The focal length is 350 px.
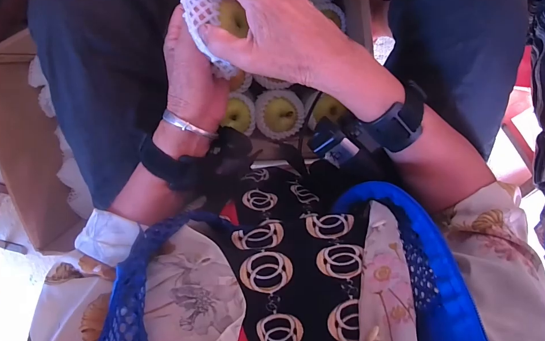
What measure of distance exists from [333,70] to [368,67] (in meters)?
0.028

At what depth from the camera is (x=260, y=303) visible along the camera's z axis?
23.9 cm

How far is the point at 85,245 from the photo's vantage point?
0.941ft

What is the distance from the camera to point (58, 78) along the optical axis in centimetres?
27.0

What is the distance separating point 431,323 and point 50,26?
36.7cm

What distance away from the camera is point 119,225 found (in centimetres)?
28.5

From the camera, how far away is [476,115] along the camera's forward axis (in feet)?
0.929

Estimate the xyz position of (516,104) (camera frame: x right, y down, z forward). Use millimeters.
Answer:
(627, -137, 726)

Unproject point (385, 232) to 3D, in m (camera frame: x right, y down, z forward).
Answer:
(0.084, 0.047, 0.249)

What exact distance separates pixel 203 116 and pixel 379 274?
7.21 inches

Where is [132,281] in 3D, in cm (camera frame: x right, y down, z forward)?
(-8.6, 7.3, 20.3)

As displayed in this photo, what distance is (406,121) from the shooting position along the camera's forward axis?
248 mm

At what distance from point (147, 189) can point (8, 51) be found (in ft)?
1.637

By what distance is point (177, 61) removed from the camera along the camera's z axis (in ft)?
0.876

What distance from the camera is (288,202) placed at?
34.4cm

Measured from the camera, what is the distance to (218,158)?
0.326 meters
